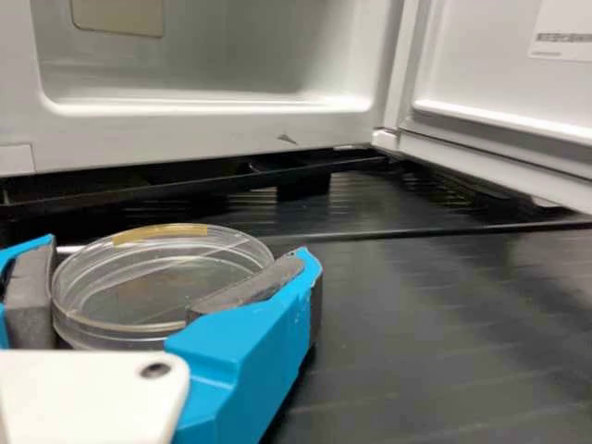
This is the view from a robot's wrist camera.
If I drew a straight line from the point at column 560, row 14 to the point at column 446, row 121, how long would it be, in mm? approximately 102 millimeters
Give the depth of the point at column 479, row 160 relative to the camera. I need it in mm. approximately 311 millimeters
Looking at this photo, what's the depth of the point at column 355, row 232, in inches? approximately 11.6 inches
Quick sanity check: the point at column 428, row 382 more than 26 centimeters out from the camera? nope
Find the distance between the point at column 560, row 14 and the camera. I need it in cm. approximately 24.5 centimeters
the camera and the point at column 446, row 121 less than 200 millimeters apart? nope
